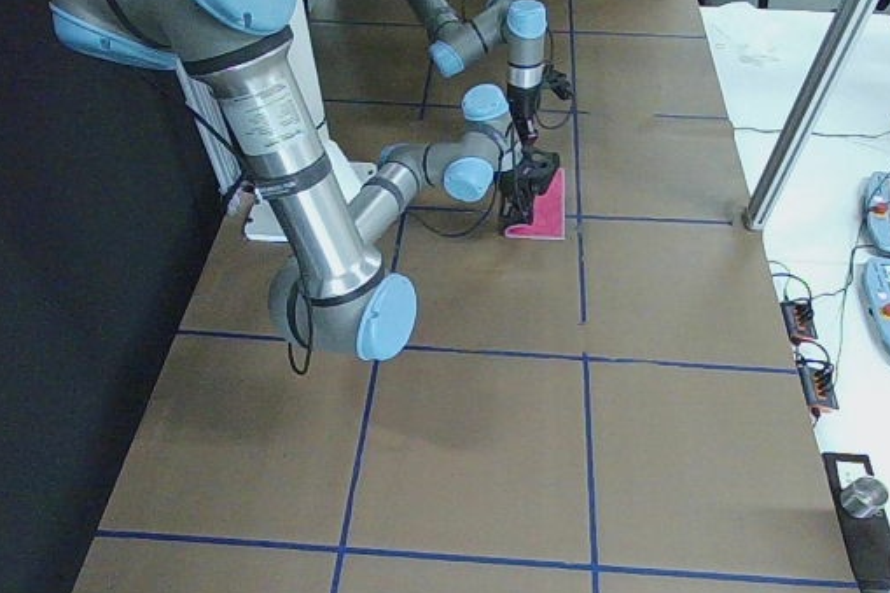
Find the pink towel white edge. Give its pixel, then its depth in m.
(549, 223), 1.446 m
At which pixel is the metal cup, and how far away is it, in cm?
(861, 497), 108.1 cm
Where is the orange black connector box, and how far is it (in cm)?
(798, 313), 138.0 cm
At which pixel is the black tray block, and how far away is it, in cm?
(869, 544), 106.6 cm
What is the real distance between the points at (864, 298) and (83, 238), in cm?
157.7
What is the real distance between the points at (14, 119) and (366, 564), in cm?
80.0
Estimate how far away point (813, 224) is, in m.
1.61
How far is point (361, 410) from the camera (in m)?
1.17
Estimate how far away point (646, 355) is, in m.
1.25
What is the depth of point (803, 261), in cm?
153.3
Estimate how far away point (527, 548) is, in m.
1.02
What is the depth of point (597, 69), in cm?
181.7
